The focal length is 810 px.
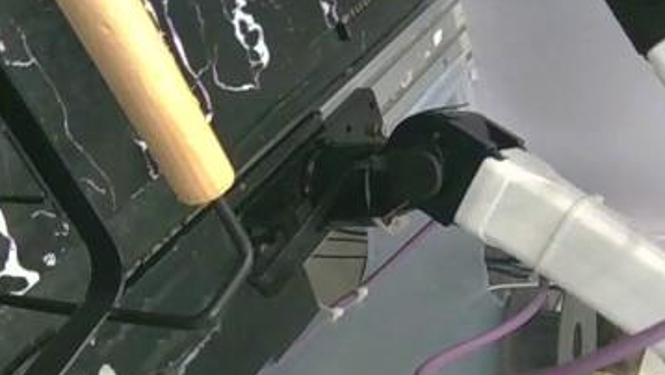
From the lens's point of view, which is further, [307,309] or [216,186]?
[307,309]

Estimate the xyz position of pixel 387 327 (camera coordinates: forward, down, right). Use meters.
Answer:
(0.714, 0.126, 0.050)

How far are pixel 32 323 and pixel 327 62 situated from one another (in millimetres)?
313

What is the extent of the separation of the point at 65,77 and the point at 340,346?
1.034ft

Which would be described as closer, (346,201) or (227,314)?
(227,314)

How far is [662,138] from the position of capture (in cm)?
77.7

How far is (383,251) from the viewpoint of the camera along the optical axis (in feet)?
2.299

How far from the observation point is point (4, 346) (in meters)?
0.414

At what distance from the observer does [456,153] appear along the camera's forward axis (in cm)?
52.2

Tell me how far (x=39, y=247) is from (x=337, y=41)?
1.020 feet

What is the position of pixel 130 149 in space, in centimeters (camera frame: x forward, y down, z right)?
(47.8, -2.0, -11.2)

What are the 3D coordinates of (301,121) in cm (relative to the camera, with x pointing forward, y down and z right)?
(61.2, -4.7, -2.0)

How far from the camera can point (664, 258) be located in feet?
1.523

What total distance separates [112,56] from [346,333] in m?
0.471

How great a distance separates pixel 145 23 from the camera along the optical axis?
22.3cm

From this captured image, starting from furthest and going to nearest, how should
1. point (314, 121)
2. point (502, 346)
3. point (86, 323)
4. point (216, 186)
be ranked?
point (502, 346), point (314, 121), point (86, 323), point (216, 186)

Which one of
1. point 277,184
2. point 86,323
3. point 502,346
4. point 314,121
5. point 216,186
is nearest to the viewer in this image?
point 216,186

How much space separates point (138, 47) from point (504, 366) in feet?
2.610

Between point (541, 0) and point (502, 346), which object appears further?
point (502, 346)

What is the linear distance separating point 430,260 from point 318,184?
0.738 ft

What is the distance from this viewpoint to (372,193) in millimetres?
557

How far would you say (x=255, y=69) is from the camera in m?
0.568

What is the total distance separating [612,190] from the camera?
843mm
